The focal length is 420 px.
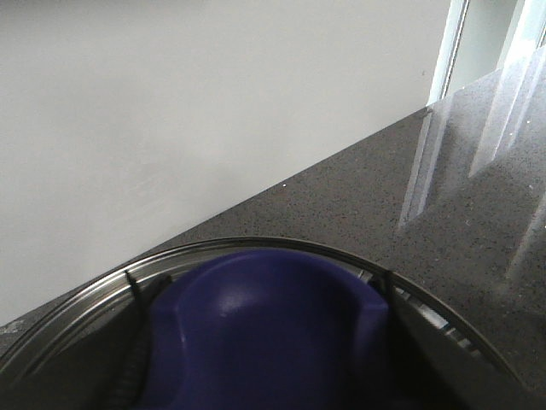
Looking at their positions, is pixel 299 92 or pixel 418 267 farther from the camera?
pixel 299 92

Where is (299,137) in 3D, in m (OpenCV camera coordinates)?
(0.032, -0.063, 0.525)

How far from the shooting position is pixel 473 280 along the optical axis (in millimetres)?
415

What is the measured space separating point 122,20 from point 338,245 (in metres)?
0.296

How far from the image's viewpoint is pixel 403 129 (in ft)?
2.150

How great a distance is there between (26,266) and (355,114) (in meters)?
0.427

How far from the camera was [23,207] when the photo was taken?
1.105 feet

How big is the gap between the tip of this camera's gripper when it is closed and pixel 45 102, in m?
0.273

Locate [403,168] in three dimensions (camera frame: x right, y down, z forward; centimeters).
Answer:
(17.6, -2.6, 56.9)

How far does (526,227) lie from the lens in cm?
47.6

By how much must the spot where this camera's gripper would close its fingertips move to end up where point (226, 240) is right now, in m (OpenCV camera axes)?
(-0.022, -0.008, 0.085)

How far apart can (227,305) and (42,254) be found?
32.3cm

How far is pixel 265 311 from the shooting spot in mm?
108

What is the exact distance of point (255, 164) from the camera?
495mm

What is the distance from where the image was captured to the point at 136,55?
33.9cm

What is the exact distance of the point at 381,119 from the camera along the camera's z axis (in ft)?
2.080

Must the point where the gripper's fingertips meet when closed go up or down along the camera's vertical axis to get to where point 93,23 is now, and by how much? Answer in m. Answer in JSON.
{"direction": "up", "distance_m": 0.152}

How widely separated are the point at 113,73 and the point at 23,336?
8.81 inches

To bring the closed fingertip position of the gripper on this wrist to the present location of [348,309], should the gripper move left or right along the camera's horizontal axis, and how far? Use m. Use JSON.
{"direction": "right", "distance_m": 0.019}

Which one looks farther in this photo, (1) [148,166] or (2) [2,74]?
(1) [148,166]

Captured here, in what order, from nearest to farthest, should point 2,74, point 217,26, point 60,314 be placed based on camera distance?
1. point 60,314
2. point 2,74
3. point 217,26

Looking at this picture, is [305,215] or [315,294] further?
[305,215]

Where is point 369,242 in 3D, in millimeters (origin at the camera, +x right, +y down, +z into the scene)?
(105, 59, 458)

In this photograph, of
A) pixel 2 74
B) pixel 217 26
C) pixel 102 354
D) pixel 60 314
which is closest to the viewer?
pixel 102 354

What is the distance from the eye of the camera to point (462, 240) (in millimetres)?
461

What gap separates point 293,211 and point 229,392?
40.5cm

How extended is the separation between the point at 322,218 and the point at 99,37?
294 mm
